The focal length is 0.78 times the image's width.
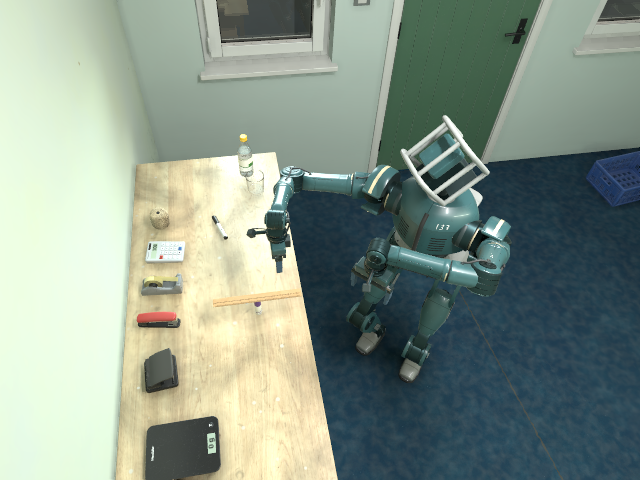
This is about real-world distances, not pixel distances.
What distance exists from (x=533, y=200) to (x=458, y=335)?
125.4cm

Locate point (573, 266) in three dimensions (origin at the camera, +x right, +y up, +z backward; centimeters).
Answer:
(155.0, -16.2, -307.7)

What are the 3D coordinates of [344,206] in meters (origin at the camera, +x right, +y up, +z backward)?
(0.161, 0.221, -3.316)

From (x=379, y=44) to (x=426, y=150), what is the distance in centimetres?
142.3

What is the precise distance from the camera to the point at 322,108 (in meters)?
3.020

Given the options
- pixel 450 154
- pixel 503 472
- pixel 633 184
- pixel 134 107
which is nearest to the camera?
pixel 450 154

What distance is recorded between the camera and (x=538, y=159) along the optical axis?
12.119 ft

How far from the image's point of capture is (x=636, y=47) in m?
3.045

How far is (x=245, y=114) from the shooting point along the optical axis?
2953 mm

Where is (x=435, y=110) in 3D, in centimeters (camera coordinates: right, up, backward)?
(73.3, 82.2, -319.2)

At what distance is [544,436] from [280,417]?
149.0cm

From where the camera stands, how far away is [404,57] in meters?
2.853

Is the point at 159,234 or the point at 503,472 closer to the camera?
the point at 159,234

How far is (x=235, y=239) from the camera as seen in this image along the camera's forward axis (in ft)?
6.816

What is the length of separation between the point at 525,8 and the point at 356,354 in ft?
6.861

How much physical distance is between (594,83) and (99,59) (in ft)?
9.710

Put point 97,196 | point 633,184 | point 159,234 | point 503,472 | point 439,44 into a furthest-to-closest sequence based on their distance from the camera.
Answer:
point 633,184, point 439,44, point 503,472, point 159,234, point 97,196

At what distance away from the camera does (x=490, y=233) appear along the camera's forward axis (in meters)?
1.607

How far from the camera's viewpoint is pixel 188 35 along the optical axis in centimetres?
252.7

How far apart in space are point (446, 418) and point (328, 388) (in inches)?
23.28

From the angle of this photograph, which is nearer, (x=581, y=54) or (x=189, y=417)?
(x=189, y=417)

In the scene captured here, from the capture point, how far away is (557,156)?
146.61 inches

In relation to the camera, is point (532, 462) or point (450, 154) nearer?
point (450, 154)
